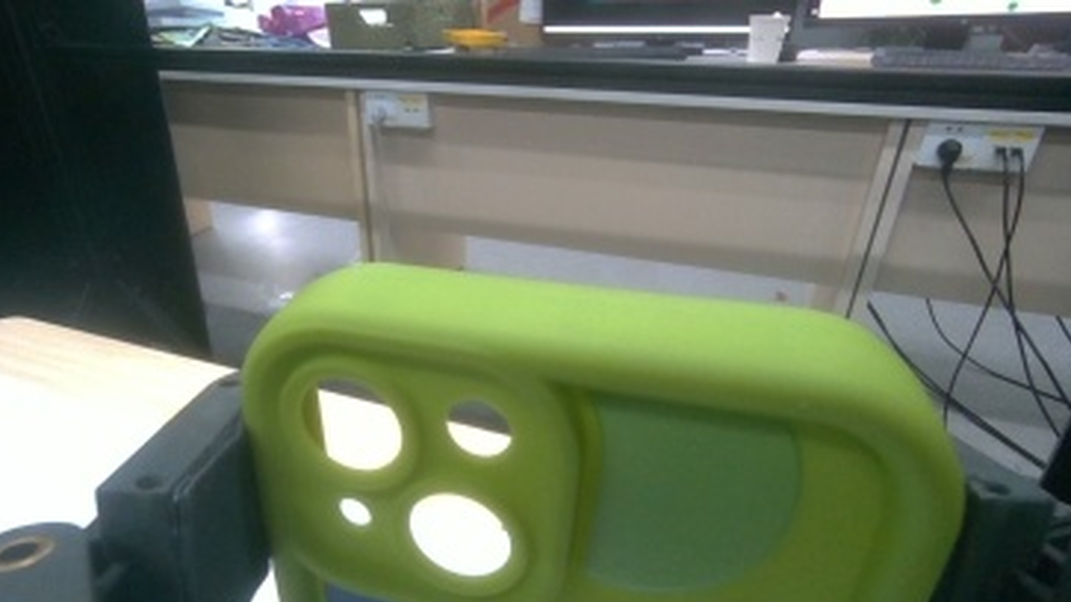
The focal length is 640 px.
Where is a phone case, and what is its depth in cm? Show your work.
Position in the image: (674, 550)
Endpoints: (261, 486), (960, 486)
Apparent span = 960 - 261 = 699 px
Actual span ≈ 7.0 cm
Distance = focal length · actual span / apparent span = 640 · 7.0 / 699 = 6.4 cm
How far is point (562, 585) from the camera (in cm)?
6.6
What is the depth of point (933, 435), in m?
0.05
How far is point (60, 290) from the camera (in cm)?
141.3
